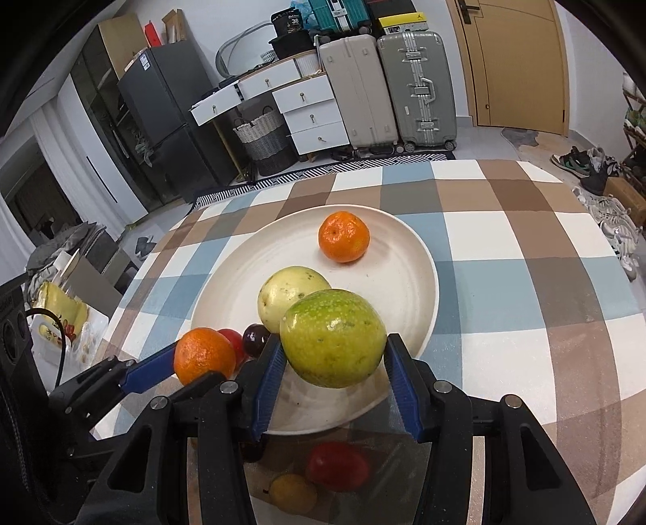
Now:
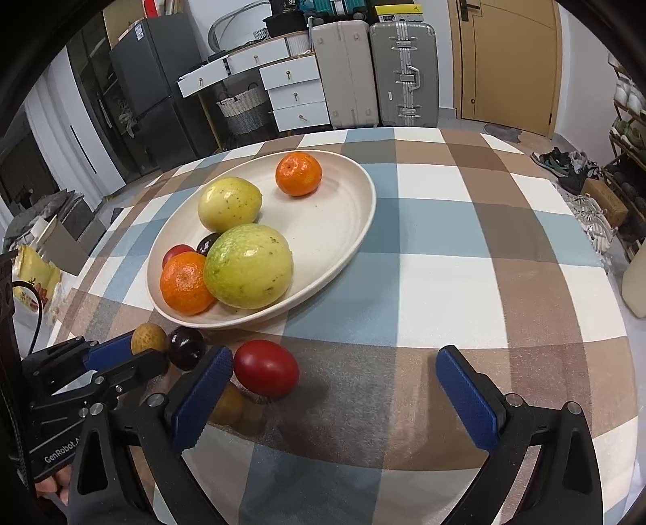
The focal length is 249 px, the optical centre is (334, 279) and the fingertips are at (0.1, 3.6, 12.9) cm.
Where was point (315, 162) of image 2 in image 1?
[362, 225]
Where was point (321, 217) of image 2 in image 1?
[375, 290]
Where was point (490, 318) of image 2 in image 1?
[544, 396]
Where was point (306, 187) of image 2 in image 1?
[355, 254]
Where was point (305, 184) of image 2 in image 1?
[353, 251]
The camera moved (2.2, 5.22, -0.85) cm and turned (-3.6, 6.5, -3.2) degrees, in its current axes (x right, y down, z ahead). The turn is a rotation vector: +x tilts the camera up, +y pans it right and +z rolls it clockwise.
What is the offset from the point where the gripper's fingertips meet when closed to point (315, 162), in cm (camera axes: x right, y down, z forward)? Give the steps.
Same point in image 1: (362, 225)
Lens distortion: too large to triangulate
Depth by eye ≈ 22.0 cm
Right of the camera ≈ -1.9 cm
Down from the camera ≈ -11.4 cm
Offset = (right, down, depth) - fingertips = (-1.9, -11.4, 22.0) - (0.1, 3.6, 12.9) = (-2.0, -15.0, 9.1) cm
Would closing now pinch that exact spot? no
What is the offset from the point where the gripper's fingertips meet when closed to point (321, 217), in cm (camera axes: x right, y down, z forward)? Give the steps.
Same point in image 1: (375, 290)
Lens distortion: small
Corrected for the turn = (375, 290) rotated by (3.6, -6.5, 3.2) degrees = (346, 276)
Disparity in y = 276 - 217 = 59 px
Pixels from centre = 276 - 279 = -3 px
Depth = (focal length * move down - pixels from centre * move ahead) / disparity = (249 * 5.22 - (-3) * (-0.85)) / 59 = (1299.78 - 2.55) / 59 = 1297.23 / 59 = 22.0 cm
Right of the camera ≈ -1.2 cm
Down from the camera ≈ -5.7 cm
Offset = (right, down, depth) - fingertips = (-1.2, -5.7, 22.0) - (0.1, 3.6, 12.9) = (-1.3, -9.3, 9.1) cm
Would closing now pinch that exact spot? no
